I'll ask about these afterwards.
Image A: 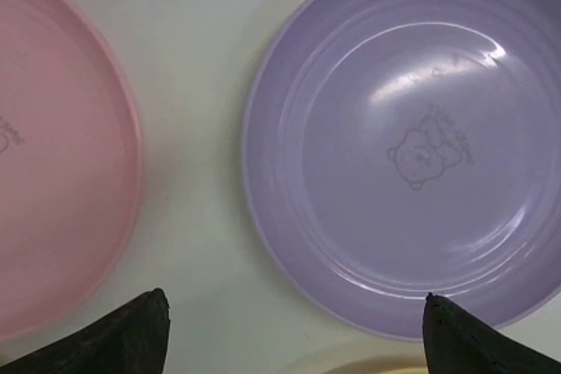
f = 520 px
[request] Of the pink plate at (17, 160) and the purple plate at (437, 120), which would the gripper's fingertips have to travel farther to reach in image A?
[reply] The pink plate
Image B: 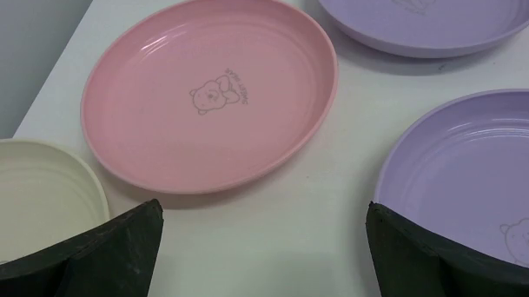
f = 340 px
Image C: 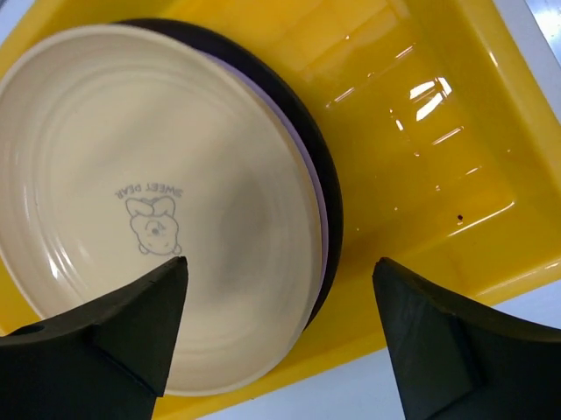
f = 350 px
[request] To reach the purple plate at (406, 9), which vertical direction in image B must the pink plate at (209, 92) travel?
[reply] Up
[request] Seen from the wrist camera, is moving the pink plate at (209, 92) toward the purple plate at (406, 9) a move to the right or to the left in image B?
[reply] Right
